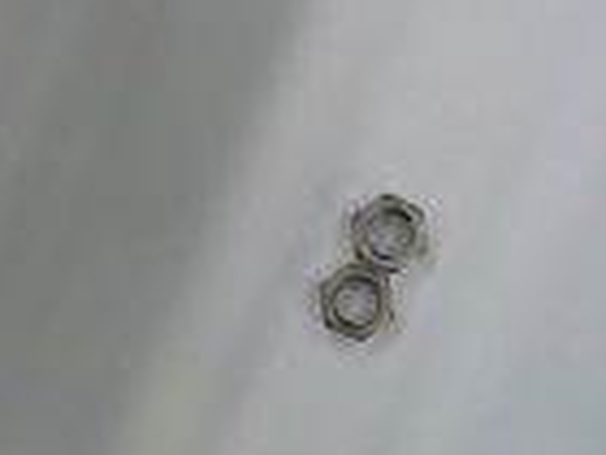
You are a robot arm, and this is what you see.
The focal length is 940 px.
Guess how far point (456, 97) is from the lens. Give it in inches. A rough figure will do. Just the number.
11
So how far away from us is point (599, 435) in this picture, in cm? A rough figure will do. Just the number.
29
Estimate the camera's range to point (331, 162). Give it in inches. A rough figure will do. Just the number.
11
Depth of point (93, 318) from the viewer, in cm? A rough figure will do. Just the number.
29
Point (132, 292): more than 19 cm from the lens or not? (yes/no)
yes
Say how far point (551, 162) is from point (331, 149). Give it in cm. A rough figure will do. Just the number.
7
